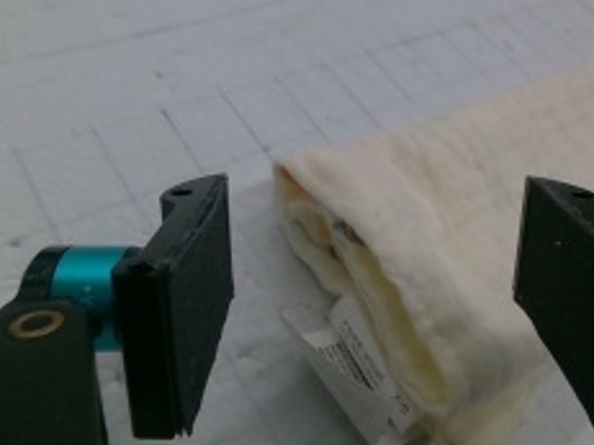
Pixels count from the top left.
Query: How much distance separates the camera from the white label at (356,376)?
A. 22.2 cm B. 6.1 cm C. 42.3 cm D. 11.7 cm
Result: D
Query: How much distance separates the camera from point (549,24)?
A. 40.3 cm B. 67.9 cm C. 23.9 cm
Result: C
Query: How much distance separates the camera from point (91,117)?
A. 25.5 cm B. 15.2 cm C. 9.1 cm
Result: B
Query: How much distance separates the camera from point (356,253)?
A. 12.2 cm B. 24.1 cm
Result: A
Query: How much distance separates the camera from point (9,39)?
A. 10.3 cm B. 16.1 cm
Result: B
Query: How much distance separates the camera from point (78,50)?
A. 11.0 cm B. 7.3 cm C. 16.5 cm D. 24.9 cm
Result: C
